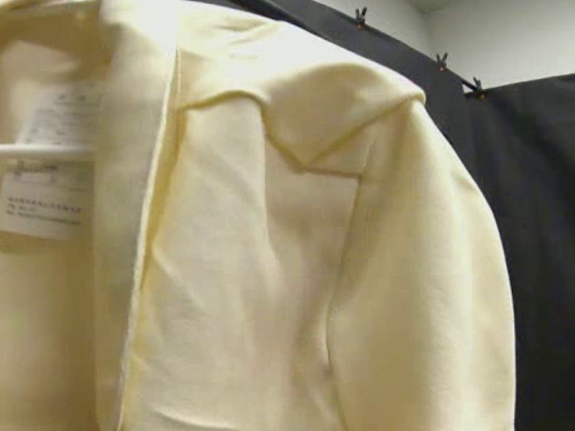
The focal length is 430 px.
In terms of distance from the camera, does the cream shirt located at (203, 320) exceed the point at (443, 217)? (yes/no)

no

